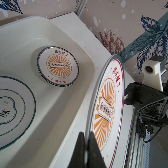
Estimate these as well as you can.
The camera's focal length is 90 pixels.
Check whether the distance from the camera to point (8,65) exceeds 20 centimetres. -> Yes.
Check whether the distance from the camera to point (69,145) exceeds 80 centimetres. -> No.
Check whether the distance from the camera to point (43,37) exceeds 19 centimetres. -> Yes.
Check whether the distance from the camera to point (50,92) exceeds 66 centimetres. -> No.
Check whether the distance from the camera to point (73,141) exceeds 70 centimetres. -> No.
Check whether the distance from the camera to point (7,101) exceeds 40 centimetres. -> No.
Depth reading at point (5,27) in centimeters? -> 28.3 centimetres.
Next, the distance between point (5,27) and point (43,37). Answer in centimeters. -> Looks like 16.1 centimetres.
